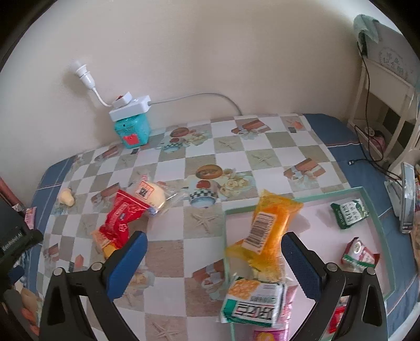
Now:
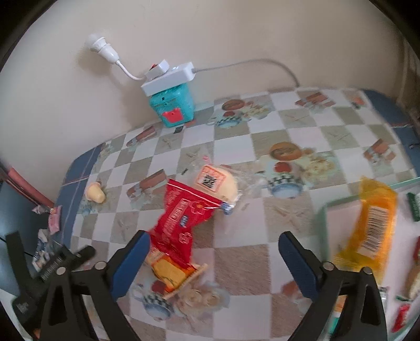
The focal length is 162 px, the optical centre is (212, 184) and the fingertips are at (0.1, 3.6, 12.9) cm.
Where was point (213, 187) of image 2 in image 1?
[145, 196]
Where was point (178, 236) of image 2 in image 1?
[118, 226]
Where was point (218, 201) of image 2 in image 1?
[146, 205]
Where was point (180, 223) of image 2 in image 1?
[120, 217]
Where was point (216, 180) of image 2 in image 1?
[148, 191]
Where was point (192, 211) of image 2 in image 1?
[128, 210]
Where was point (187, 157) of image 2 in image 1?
[136, 174]
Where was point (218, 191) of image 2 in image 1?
[148, 199]
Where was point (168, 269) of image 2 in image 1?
[112, 251]
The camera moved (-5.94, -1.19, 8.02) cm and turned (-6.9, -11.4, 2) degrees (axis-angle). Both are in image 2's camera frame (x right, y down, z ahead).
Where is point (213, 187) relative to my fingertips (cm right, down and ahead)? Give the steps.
Same point in image 1: (145, 196)
Lens distortion: too large to triangulate
Estimated depth ≈ 18.5 cm
Right of the camera = (x − centre x) × depth ÷ focal length = (213 − 212) × 18.5 ÷ 162 = 0.1 cm
Down from the camera = (y − centre y) × depth ÷ focal length = (187 − 184) × 18.5 ÷ 162 = 0.3 cm
Offset = (right, down, depth) − fingertips = (0.1, 0.3, 18.5) − (0.1, 3.6, 12.9) = (0.0, -3.3, 5.6) cm
Between the fingers? no
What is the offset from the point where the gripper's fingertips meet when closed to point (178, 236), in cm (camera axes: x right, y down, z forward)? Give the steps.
Same point in image 1: (118, 226)
Lens distortion: too large to triangulate
Estimated depth ≈ 15.2 cm
Right of the camera ≈ -3.4 cm
Down from the camera ≈ 5.1 cm
Offset = (right, down, depth) − fingertips = (-3.4, 5.1, 15.2) − (0.1, 3.6, 12.9) = (-3.5, 1.5, 2.3) cm
Between the fingers? no
